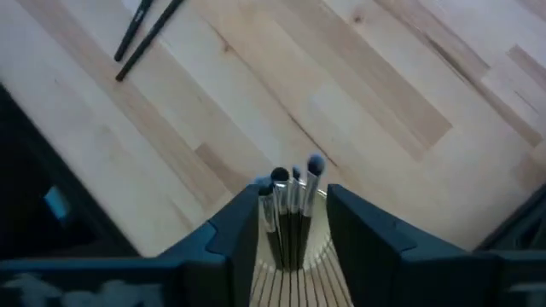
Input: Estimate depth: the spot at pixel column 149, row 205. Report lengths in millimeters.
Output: 250 millimeters
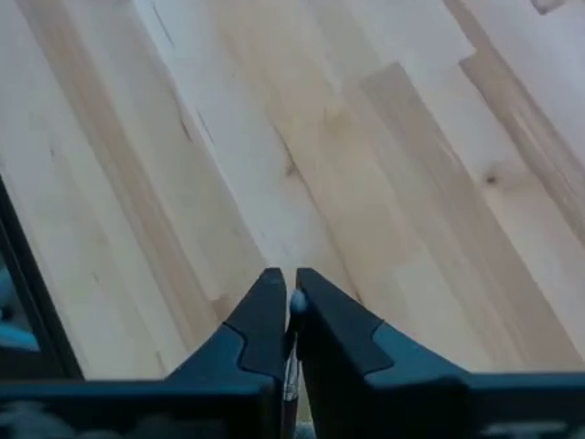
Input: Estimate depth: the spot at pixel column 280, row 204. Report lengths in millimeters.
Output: 273 millimeters
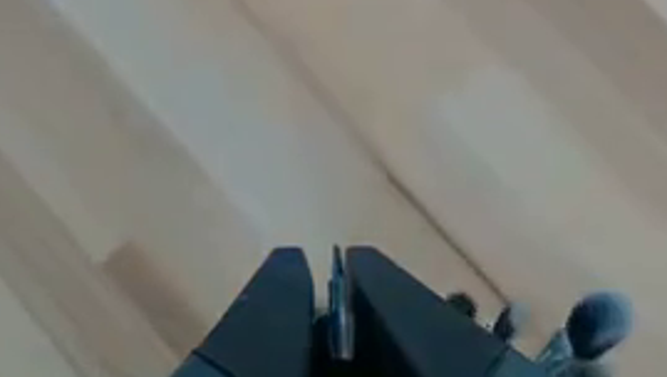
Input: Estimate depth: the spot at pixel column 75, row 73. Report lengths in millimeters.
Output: 255 millimeters
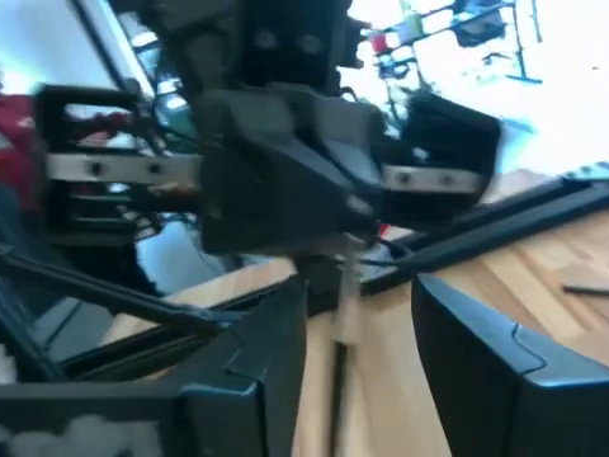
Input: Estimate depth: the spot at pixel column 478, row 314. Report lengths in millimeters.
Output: 80 millimeters
